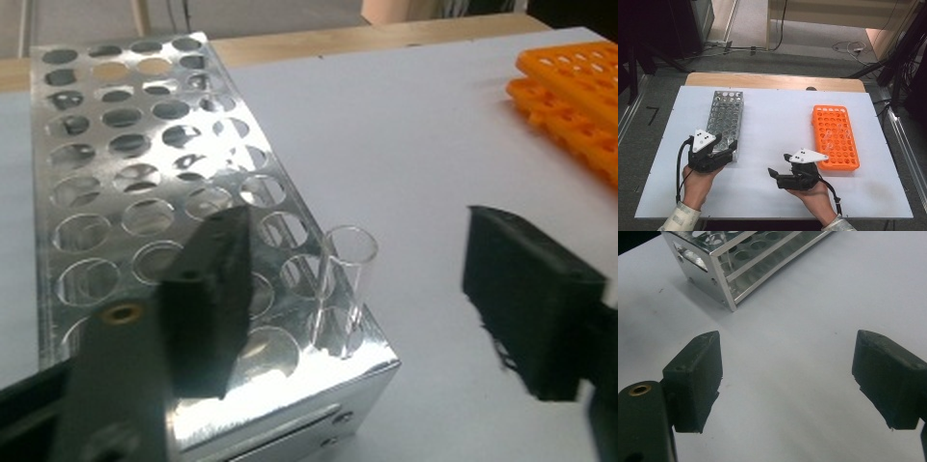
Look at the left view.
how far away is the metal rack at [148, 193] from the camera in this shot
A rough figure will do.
17 centimetres
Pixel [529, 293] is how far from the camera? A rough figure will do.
8 centimetres
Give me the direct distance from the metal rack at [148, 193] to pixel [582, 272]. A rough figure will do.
15 centimetres
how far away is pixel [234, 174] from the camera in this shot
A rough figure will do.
18 centimetres
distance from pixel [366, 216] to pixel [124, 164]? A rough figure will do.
15 centimetres
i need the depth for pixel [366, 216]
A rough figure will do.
28 centimetres
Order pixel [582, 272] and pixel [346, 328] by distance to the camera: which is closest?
pixel [582, 272]
